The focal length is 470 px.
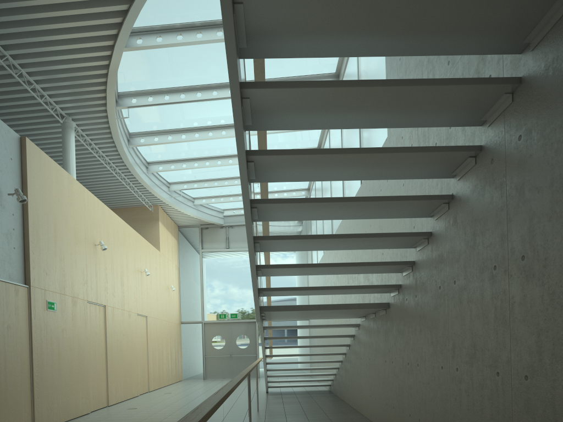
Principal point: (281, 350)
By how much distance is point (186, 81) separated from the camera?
8394 millimetres

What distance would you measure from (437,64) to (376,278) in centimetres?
269

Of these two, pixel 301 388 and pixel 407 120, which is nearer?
pixel 407 120

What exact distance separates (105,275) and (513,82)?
8.42 meters

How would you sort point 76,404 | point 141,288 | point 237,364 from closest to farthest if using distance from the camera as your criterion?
point 76,404 → point 141,288 → point 237,364

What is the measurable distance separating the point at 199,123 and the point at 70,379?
6.15 m

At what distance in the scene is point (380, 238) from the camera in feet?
13.1

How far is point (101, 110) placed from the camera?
827cm

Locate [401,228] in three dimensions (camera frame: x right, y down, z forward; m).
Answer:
(1.25, -1.28, 4.86)

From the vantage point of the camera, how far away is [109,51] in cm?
657

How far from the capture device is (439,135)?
3.72 m

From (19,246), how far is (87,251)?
2196 mm

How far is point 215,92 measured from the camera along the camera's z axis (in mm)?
8871

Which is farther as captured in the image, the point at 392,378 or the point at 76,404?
the point at 76,404

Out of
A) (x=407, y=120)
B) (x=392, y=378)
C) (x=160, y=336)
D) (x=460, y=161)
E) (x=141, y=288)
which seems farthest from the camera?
(x=160, y=336)

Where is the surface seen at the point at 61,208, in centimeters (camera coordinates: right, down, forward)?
(-353, -228, 749)

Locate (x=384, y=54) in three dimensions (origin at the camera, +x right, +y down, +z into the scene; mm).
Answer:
(547, -1572, 2479)

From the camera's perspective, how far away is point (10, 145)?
20.3 feet

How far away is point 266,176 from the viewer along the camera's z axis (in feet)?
10.9

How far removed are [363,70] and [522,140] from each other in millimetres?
5018

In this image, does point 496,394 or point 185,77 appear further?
point 185,77

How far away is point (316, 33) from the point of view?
90.4 inches

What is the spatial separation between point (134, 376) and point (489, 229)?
9.70m
